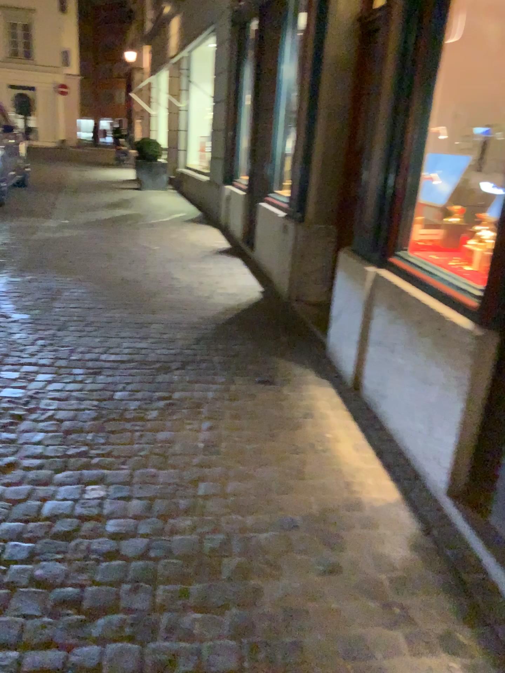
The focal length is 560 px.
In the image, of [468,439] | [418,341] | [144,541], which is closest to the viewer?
[144,541]

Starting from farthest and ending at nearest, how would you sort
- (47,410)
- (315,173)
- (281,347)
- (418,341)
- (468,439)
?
1. (315,173)
2. (281,347)
3. (47,410)
4. (418,341)
5. (468,439)

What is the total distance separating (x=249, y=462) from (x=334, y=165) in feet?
9.26

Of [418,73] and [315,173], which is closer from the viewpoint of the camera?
[418,73]

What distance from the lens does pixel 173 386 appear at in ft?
10.3

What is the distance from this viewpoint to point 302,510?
216cm

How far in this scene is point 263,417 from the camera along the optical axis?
9.39 ft

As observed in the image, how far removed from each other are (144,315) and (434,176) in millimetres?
2341

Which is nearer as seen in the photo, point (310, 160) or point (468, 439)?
point (468, 439)

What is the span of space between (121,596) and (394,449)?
1451 mm

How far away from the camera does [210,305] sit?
4551mm

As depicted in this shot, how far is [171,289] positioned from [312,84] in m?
2.06

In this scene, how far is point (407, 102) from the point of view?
2789mm

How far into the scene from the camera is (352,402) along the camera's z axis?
3.12 meters

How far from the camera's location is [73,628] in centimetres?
160

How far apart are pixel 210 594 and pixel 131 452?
89cm

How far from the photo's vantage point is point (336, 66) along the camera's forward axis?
13.8 feet

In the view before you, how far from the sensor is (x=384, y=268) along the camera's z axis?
9.88 feet

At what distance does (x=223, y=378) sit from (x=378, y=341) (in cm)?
92

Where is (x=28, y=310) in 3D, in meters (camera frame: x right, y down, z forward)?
(-1.65, -0.14, 4.13)

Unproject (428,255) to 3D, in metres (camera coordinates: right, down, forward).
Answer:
(0.92, -0.38, 2.89)

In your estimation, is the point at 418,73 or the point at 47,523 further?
the point at 418,73

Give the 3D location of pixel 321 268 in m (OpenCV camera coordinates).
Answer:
(0.58, -0.51, 4.62)
